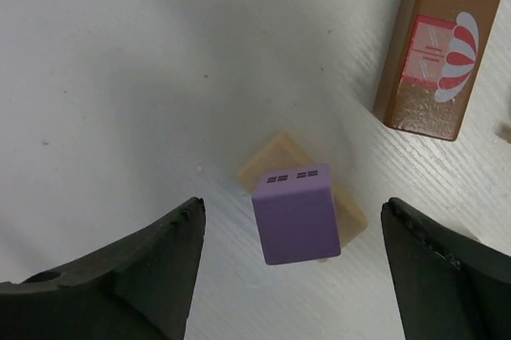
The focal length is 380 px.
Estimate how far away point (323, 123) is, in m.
0.175
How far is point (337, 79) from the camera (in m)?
0.170
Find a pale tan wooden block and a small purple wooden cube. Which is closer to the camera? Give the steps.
Pale tan wooden block: pixel (283, 154), depth ≈ 16.7 cm
Small purple wooden cube: pixel (291, 199), depth ≈ 14.1 cm
Compare the depths: 14.1 < 16.7
Closer: small purple wooden cube
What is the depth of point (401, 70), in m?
0.141
